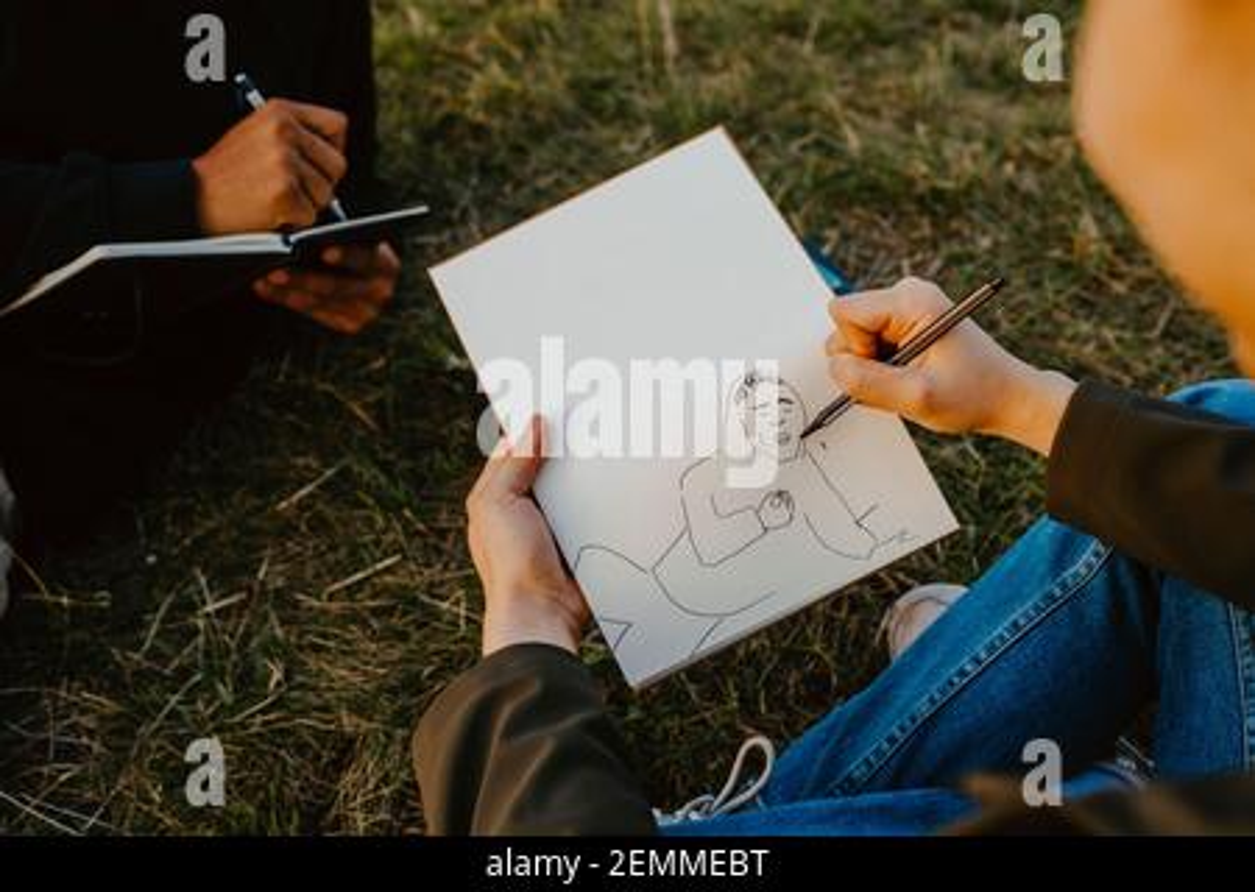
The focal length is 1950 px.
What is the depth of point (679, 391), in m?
1.246
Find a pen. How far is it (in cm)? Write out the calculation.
Position in the image: (916, 347)
Edges: (804, 436), (1005, 280)
Size in pixels = √((1005 − 804)² + (436 − 280)²) = 254 px
True size ≈ 15.0 cm
Distance from the camera = focal length × true size ÷ size in pixels = 1950 × 15.0 ÷ 254 = 115.2 cm
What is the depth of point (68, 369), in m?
1.345
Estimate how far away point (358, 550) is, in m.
1.463
